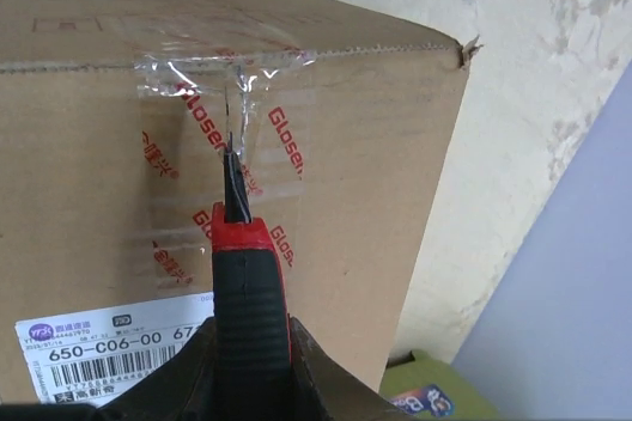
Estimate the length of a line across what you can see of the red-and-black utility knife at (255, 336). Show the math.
Physical span ≈ 1.6 cm
Edges: (215, 338), (288, 336)
Apparent span = √((288 - 215)² + (338 - 336)²) = 73 px
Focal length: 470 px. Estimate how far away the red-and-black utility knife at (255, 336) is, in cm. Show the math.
Distance from the camera = focal length · physical span / apparent span = 470 · 1.6 / 73 = 10.3 cm
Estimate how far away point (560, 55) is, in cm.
42.8
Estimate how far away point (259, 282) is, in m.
0.105
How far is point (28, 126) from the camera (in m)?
0.130
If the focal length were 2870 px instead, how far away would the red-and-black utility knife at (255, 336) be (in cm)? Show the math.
Distance from the camera = focal length · physical span / apparent span = 2870 · 1.6 / 73 = 62.9 cm
